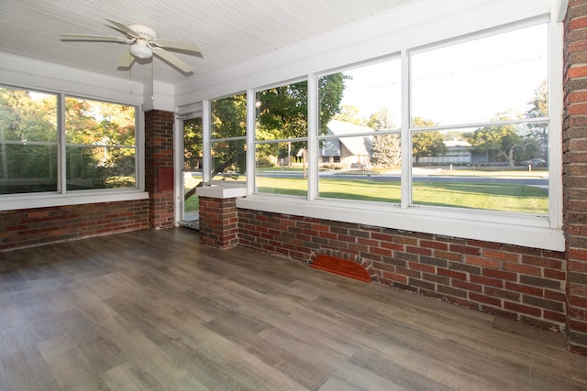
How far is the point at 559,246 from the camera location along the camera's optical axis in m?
2.30

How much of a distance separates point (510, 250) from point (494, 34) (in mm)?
1853

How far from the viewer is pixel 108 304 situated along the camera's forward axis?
281 cm

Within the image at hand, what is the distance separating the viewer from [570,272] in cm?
208

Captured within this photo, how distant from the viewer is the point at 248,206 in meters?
4.61

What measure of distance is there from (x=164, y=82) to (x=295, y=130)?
321 centimetres

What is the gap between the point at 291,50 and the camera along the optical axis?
411 cm

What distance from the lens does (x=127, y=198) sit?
5875 millimetres

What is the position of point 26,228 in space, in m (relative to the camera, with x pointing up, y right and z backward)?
(-0.50, -4.03, -4.76)

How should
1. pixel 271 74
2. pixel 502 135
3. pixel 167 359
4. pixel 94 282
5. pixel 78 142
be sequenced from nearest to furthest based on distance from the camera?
pixel 167 359, pixel 502 135, pixel 94 282, pixel 271 74, pixel 78 142

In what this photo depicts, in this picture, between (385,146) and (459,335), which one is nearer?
(459,335)

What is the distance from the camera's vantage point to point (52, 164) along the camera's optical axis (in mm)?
5094

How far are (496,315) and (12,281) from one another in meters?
4.73

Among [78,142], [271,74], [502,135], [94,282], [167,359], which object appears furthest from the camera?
[78,142]

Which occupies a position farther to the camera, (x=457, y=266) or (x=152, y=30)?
(x=152, y=30)

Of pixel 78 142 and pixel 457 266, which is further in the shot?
pixel 78 142

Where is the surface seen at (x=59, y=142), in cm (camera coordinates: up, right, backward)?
(86, -377, -508)

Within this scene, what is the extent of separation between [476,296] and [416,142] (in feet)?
4.97

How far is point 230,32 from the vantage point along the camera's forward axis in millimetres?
3760

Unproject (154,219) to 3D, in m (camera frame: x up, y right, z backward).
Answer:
(-0.46, -2.66, -6.06)

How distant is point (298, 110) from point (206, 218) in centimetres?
216

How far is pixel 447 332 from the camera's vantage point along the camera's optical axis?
7.63 ft

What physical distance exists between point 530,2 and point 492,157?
123 cm
